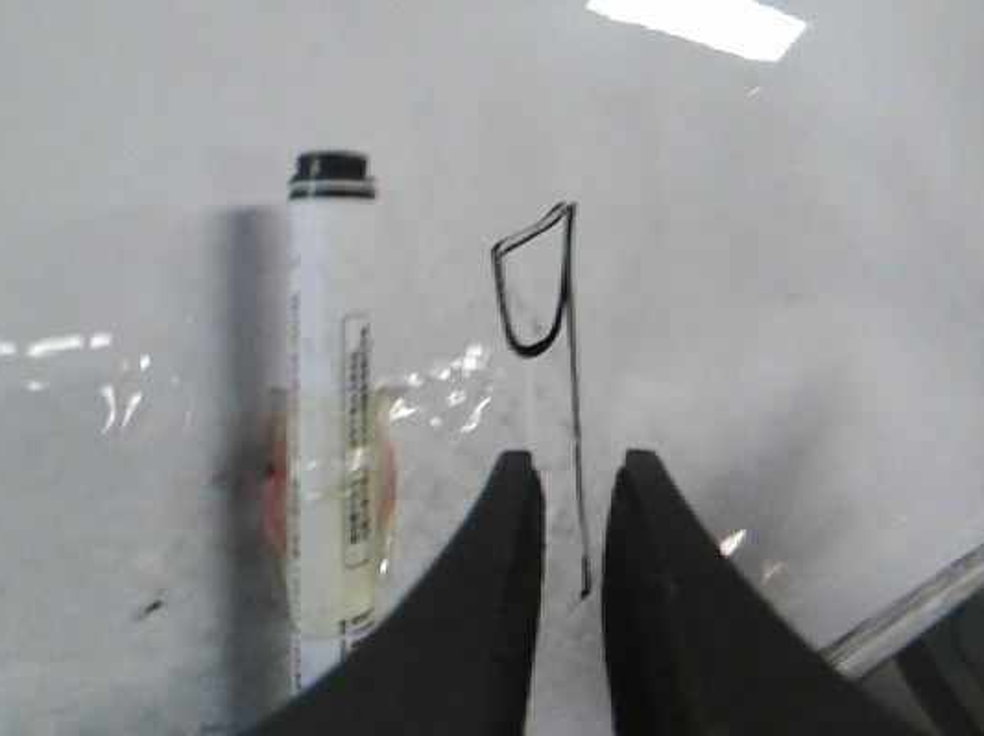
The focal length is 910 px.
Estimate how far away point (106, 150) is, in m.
0.16
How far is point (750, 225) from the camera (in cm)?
32.2
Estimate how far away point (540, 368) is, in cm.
23.8
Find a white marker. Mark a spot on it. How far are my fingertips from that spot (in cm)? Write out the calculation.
Where the fingertips would meet: at (579, 515), depth ~ 11.6 cm
White marker: at (333, 537), depth ~ 16.4 cm
Ahead = object depth - fingertip depth = 16.4 - 11.6 = 4.8 cm
Right of the fingertips ~ -4.4 cm
Down from the fingertips ~ 1.7 cm
Distance = sqrt(ahead**2 + right**2 + down**2) = sqrt(4.8**2 + (-4.4)**2 + 1.7**2) = 6.7 cm
